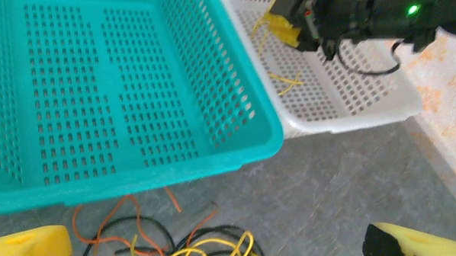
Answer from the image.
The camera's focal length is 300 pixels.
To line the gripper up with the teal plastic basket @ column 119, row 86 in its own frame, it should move 12 centimetres to the left and 4 centimetres down.
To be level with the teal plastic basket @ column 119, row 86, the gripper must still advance 29 centimetres.
